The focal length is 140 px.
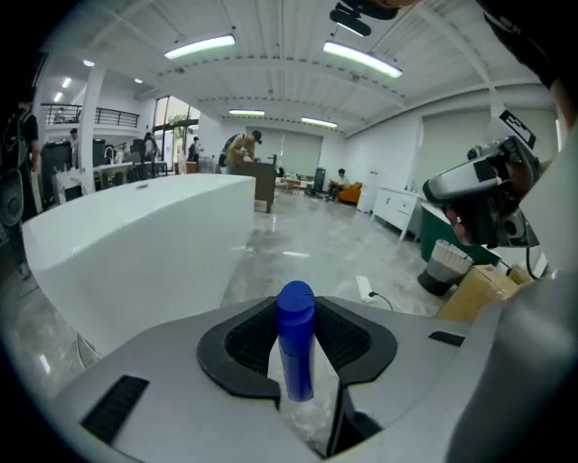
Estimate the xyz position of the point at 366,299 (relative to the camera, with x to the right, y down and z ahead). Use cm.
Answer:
(47.5, 44.6, 77.1)

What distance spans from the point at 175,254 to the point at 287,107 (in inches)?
200.13

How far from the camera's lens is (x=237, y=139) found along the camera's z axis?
2212 mm

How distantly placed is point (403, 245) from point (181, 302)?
2.472m

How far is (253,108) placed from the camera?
3.632m

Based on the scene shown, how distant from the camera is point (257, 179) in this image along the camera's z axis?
1918mm

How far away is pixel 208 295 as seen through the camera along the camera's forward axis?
0.486m

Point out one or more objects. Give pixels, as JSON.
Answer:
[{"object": "bottle", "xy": [295, 340]}]

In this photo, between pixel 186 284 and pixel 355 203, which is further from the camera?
pixel 355 203

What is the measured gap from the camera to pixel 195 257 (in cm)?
39.1

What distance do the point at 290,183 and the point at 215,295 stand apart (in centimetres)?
407.4

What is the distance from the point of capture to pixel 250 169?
1851 millimetres

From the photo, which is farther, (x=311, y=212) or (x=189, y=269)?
(x=311, y=212)

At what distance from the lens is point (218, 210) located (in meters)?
0.541

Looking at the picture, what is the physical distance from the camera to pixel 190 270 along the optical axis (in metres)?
0.359

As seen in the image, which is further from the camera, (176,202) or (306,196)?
(306,196)

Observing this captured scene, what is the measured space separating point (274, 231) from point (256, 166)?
1036 millimetres

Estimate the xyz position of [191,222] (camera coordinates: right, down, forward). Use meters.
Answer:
(-0.304, -0.024, 0.352)
